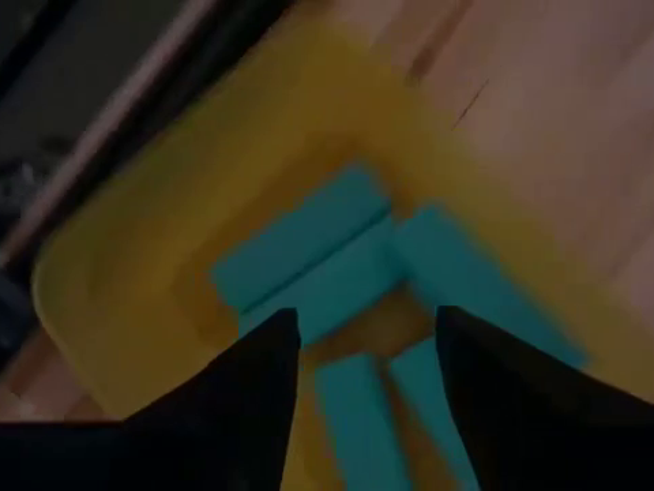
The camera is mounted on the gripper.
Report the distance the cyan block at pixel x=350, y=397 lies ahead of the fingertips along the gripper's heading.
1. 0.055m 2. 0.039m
2.
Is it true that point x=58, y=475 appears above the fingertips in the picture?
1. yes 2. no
2.
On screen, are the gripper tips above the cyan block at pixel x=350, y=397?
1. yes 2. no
1.
